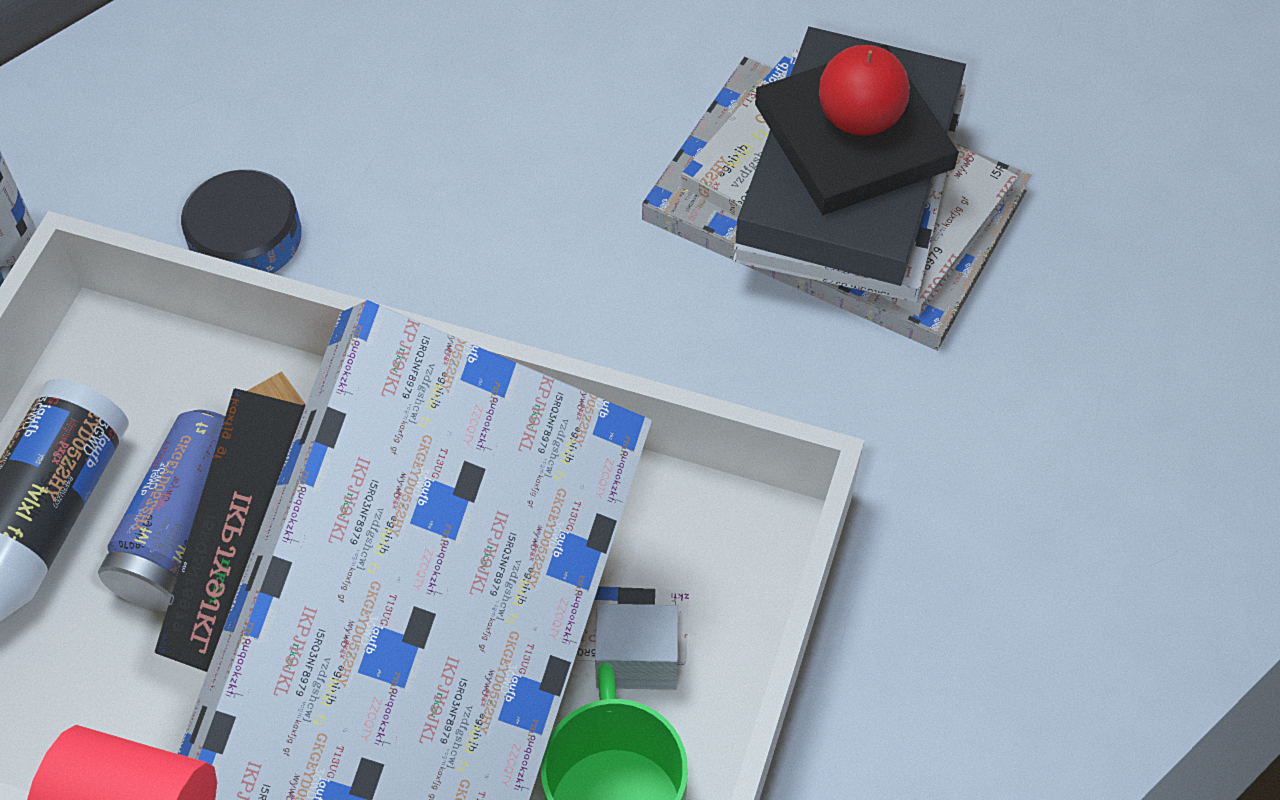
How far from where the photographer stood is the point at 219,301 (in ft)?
4.220

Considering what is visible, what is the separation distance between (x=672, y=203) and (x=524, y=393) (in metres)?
0.363

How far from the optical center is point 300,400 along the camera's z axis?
1.247 metres

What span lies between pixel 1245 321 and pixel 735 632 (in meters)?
0.458

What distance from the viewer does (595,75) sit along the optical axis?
1450 mm

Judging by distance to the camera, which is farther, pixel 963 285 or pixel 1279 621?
pixel 963 285

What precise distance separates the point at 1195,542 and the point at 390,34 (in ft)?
2.448

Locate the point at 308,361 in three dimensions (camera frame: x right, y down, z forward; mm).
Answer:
(-240, -28, 1302)

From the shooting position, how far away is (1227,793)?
0.567m

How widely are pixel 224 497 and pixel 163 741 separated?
0.182 meters

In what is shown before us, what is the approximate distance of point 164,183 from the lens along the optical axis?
1.391 m

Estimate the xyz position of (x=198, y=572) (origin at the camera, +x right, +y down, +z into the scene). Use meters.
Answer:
(-0.265, 0.103, 1.080)

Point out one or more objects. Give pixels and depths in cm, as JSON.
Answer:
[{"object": "mug", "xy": [614, 752], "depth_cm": 114.3}, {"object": "jar", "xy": [162, 514], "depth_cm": 116.9}]

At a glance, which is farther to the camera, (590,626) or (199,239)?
(199,239)

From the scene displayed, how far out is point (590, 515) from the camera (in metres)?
1.048

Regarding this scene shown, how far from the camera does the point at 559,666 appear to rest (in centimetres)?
103.2

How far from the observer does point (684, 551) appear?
4.011 ft

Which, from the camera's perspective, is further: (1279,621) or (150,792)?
(1279,621)
